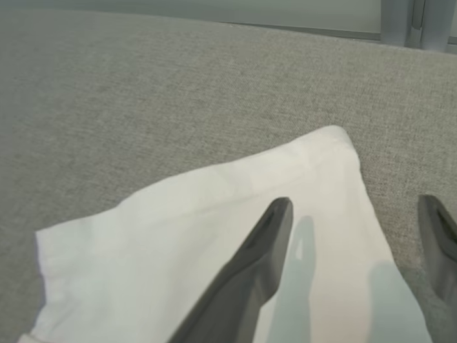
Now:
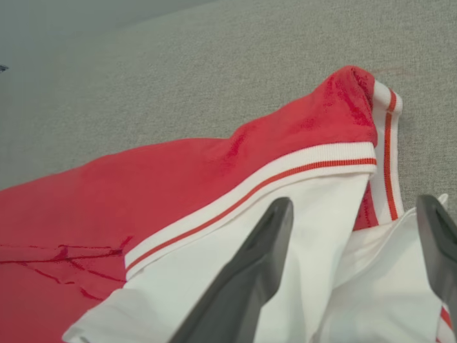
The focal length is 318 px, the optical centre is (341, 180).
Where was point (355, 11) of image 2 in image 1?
hidden
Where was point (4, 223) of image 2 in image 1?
out of view
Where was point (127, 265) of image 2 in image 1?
out of view
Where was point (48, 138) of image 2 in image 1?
out of view
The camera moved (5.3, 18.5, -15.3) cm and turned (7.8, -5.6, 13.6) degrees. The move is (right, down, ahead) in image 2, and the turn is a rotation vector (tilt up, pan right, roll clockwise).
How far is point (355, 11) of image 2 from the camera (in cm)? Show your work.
In image 1: hidden, so can't triangulate
Estimated depth ~ 26.3 cm
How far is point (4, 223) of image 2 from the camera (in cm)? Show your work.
In image 1: out of view, so can't triangulate
Estimated depth ~ 24.9 cm
